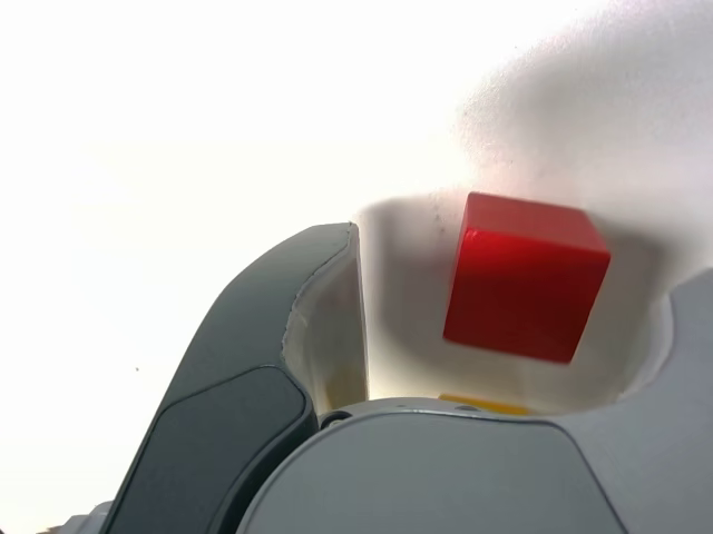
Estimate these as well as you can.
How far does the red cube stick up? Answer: Approximately 4 cm
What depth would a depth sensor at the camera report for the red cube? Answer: Approximately 13 cm
